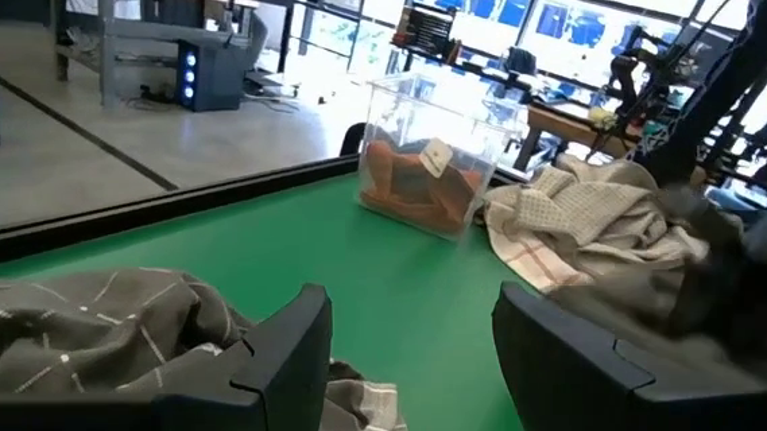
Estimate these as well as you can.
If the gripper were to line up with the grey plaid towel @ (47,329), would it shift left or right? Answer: left
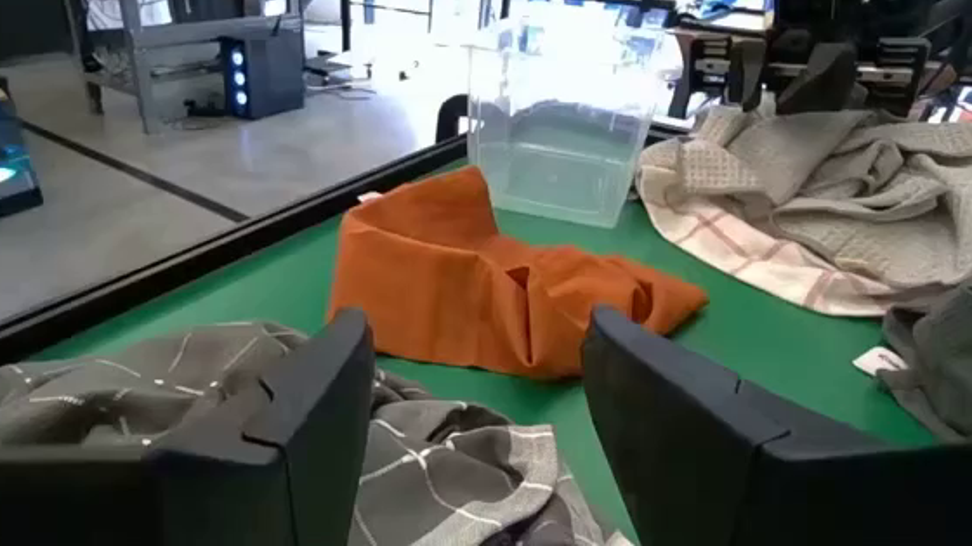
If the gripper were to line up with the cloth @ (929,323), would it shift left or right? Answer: right
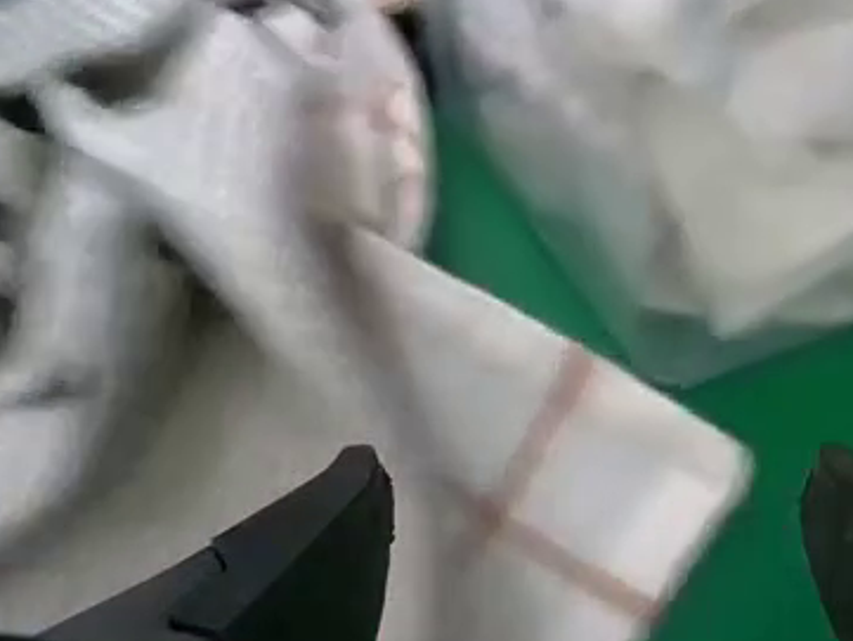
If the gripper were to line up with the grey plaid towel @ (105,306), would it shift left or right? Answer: left
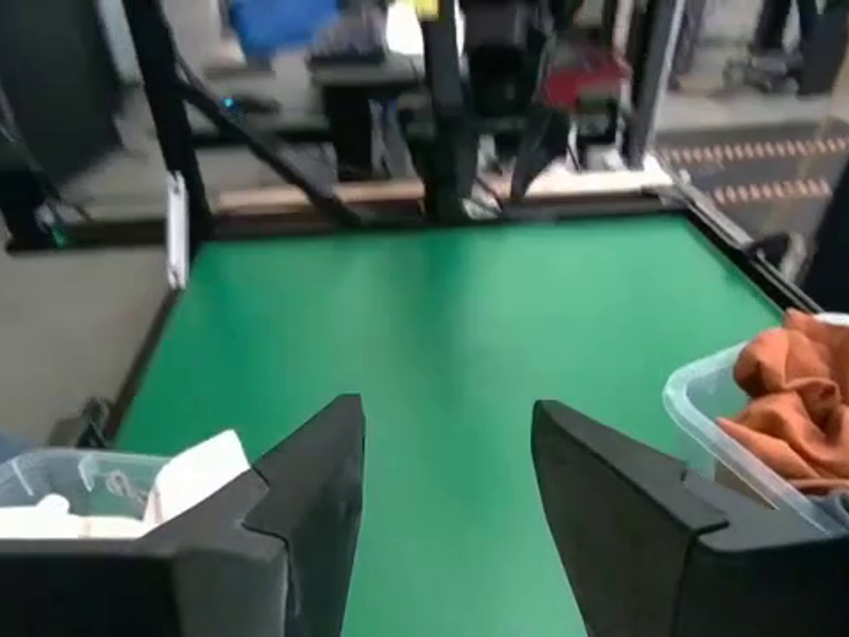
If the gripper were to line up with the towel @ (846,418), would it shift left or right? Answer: right
